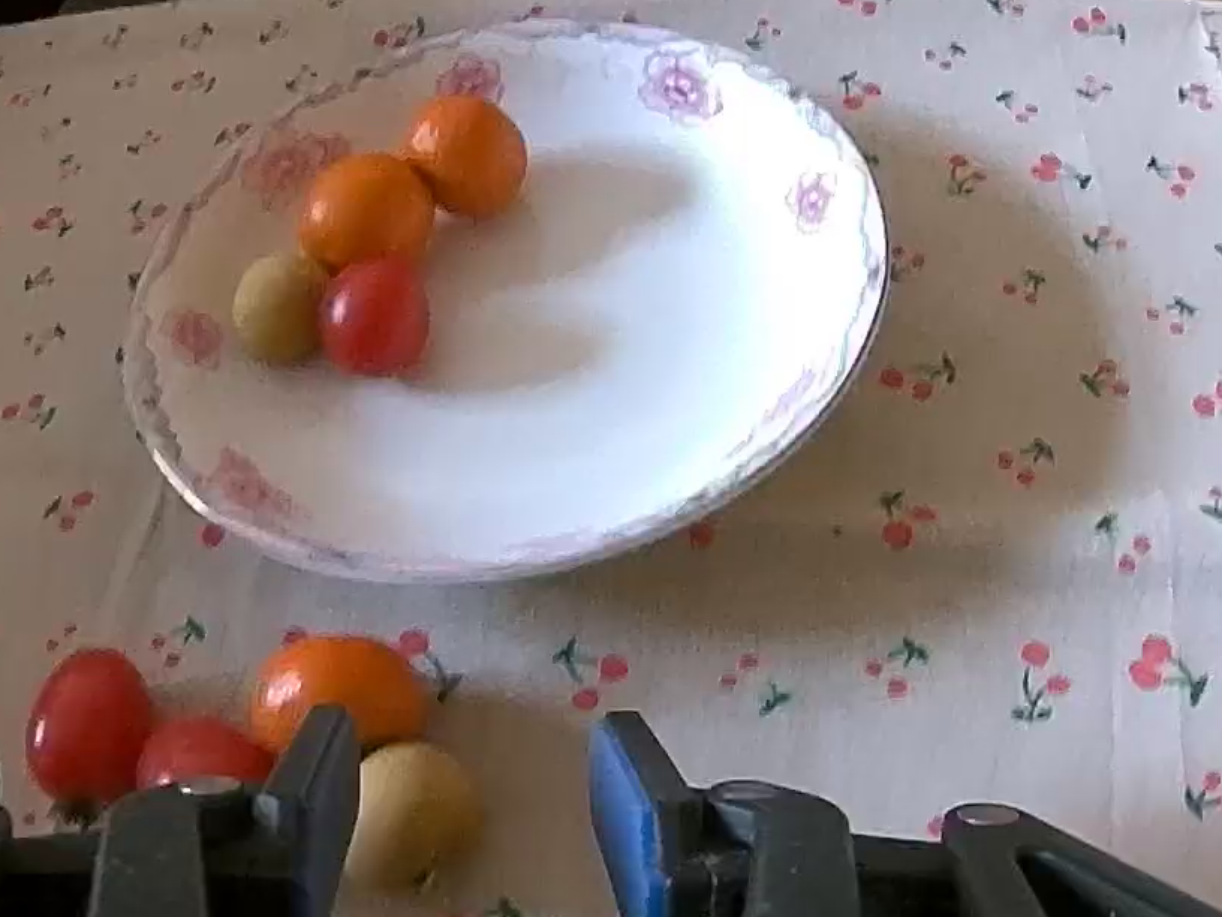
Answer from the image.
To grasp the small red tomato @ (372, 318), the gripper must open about 3 cm.
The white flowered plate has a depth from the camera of 28 cm.
